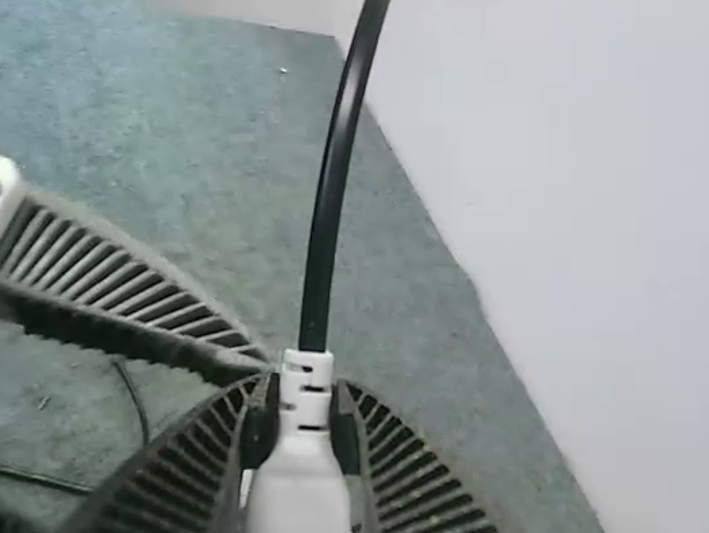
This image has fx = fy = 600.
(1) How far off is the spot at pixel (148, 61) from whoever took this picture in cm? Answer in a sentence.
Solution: The distance between the lens and the spot at pixel (148, 61) is 58.9cm.
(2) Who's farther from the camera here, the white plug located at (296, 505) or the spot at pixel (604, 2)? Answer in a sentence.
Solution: Measured from the camera, the farther of the white plug located at (296, 505) and the spot at pixel (604, 2) is the spot at pixel (604, 2).
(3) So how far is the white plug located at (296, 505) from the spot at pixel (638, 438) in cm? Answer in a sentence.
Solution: A string stretched from the white plug located at (296, 505) to the spot at pixel (638, 438) would measure 46.9cm.
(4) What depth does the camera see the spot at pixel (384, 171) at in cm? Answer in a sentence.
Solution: From the viewpoint of this photo, the spot at pixel (384, 171) is 67.0cm away.
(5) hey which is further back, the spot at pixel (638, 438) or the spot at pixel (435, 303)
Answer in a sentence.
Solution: From the camera's viewpoint, the farther of the spot at pixel (638, 438) and the spot at pixel (435, 303) is the spot at pixel (435, 303).
